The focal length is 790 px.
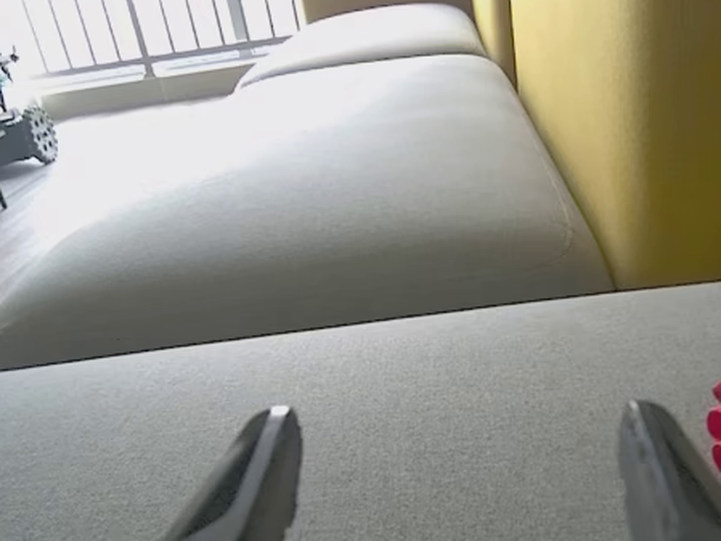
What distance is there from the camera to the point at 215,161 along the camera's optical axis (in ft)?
3.216

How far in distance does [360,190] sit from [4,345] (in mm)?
337

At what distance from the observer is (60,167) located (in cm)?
275.4

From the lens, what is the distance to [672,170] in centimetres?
55.8

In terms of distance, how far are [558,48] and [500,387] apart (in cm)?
60.1

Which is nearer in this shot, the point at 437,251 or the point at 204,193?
the point at 437,251

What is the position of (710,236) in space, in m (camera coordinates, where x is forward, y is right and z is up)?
(0.558, 0.255, 0.024)

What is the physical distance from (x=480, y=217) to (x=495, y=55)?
40.95 inches

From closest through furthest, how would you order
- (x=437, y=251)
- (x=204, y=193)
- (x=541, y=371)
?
(x=541, y=371), (x=437, y=251), (x=204, y=193)

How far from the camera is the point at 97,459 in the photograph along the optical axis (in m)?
0.381

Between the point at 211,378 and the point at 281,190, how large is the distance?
39.2cm

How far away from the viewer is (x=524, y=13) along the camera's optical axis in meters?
1.187

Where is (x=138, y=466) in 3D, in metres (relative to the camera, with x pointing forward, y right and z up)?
(0.368, -0.097, -0.089)

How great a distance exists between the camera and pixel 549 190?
29.50 inches

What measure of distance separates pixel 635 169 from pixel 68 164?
2490 millimetres

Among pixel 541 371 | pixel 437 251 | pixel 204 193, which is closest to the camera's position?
pixel 541 371

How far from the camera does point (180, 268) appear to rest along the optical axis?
0.697 metres

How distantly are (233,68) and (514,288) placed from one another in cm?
305.1

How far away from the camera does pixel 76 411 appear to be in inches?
17.10

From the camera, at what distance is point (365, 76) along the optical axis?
135.8cm

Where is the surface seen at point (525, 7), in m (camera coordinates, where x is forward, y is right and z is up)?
(1.183, 0.251, 0.391)
